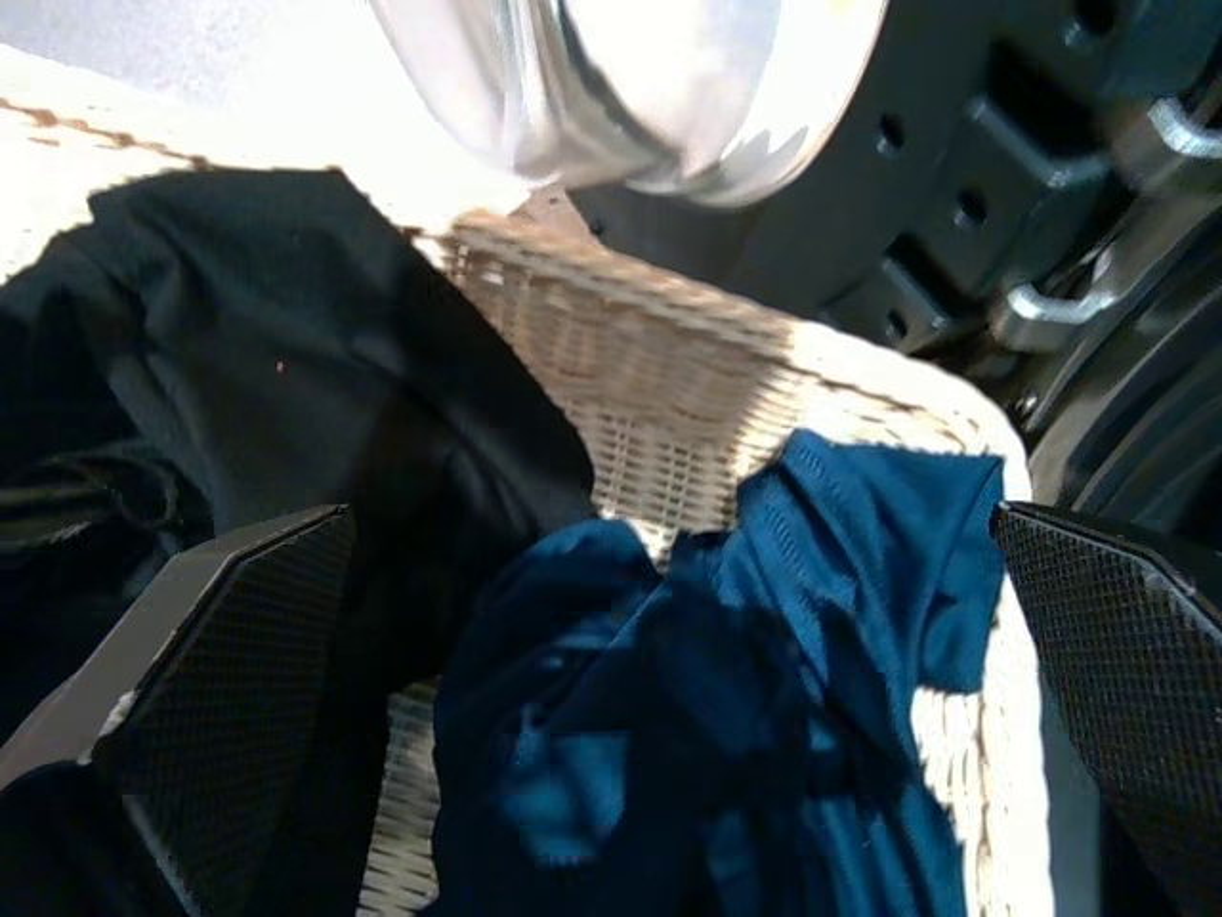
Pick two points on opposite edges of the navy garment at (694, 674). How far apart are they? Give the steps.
Physical span ~ 15.3 cm
Endpoints: (445, 674), (982, 674)
Apparent span = 982 - 445 = 537 px
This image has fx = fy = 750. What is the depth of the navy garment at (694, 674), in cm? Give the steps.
Depth = focal length * physical span / apparent span = 750 * 15.3 / 537 = 21.4 cm
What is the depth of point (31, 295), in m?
0.209
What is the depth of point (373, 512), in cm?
21.7
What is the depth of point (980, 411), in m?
0.199
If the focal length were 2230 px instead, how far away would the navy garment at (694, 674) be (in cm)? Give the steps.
Depth = focal length * physical span / apparent span = 2230 * 15.3 / 537 = 63.5 cm
